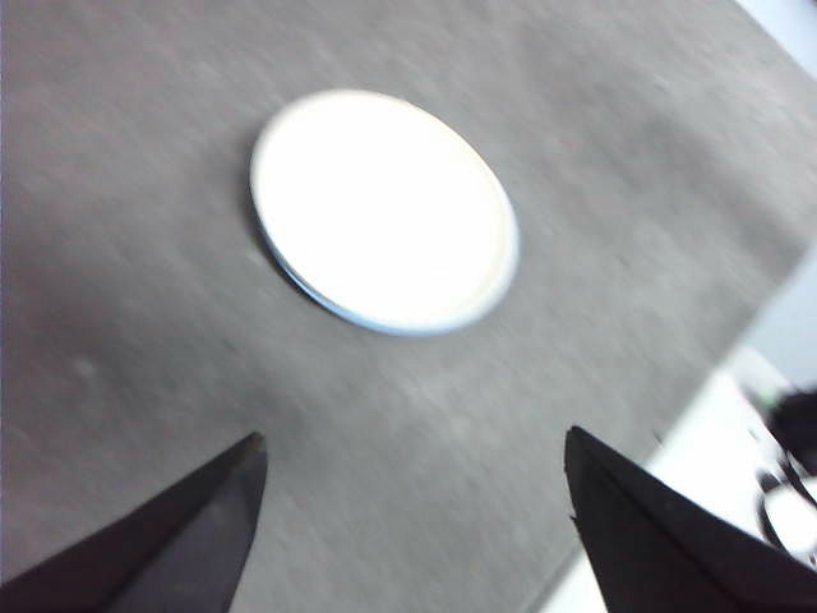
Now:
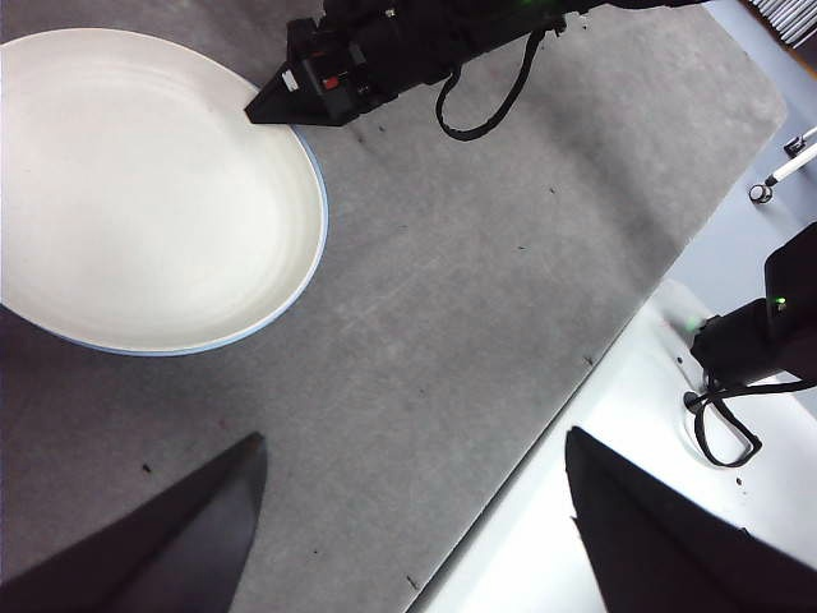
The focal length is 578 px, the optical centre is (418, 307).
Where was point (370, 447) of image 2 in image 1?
[436, 526]
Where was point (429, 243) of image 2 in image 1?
[496, 317]
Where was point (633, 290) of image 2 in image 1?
[704, 360]
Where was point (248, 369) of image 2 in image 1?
[324, 448]
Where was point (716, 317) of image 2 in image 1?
[798, 395]
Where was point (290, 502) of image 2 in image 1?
[360, 580]
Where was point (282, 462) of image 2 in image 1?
[354, 540]
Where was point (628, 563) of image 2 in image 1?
on the gripper
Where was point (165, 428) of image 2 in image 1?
hidden
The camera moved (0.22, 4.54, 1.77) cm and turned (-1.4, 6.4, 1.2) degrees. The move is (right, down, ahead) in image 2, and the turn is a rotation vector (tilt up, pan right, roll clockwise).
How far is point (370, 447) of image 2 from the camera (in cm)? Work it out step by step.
In image 1: (436, 526)
Lens distortion: small
Corrected for the turn = (436, 526) rotated by (1.4, -6.4, -1.2) degrees = (376, 511)
Parallax in y = 511 - 447 = 64 px
Pixels from centre = 511 - 307 = 204 px
Depth = (focal length · move down - pixels from centre · move ahead) / parallax = (578 · 4.54 - 204 · 1.77) / 64 = (2624.12 - 361.08) / 64 = 2263.04 / 64 = 35.4 cm
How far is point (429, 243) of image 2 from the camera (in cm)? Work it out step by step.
In image 1: (496, 317)
Lens distortion: small
Corrected for the turn = (496, 317) rotated by (1.4, -6.4, -1.2) degrees = (431, 302)
Parallax in y = 302 - 243 = 59 px
Pixels from centre = 302 - 307 = -5 px
Depth = (focal length · move down - pixels from centre · move ahead) / parallax = (578 · 4.54 - (-5) · 1.77) / 59 = (2624.12 - (-8.85)) / 59 = 2632.97 / 59 = 44.6 cm
